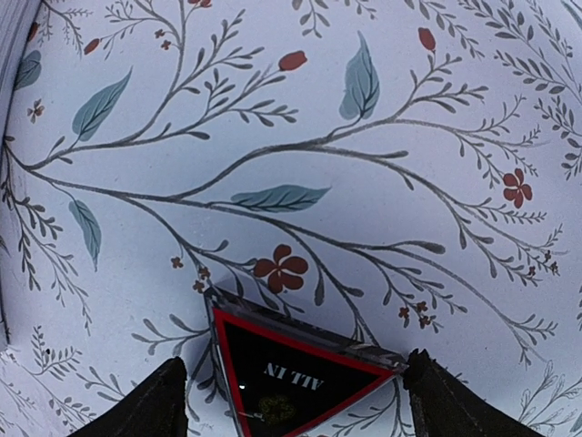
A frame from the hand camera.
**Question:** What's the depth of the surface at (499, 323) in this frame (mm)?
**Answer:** Around 95 millimeters

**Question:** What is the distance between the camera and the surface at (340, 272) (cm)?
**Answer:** Around 9.6 centimeters

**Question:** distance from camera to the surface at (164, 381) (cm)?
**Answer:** Around 7.4 centimeters

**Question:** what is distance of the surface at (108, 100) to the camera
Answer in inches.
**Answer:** Around 3.8 inches

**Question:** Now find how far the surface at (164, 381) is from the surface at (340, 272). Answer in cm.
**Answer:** Around 6.3 centimeters

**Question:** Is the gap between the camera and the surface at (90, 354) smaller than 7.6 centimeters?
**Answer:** Nope

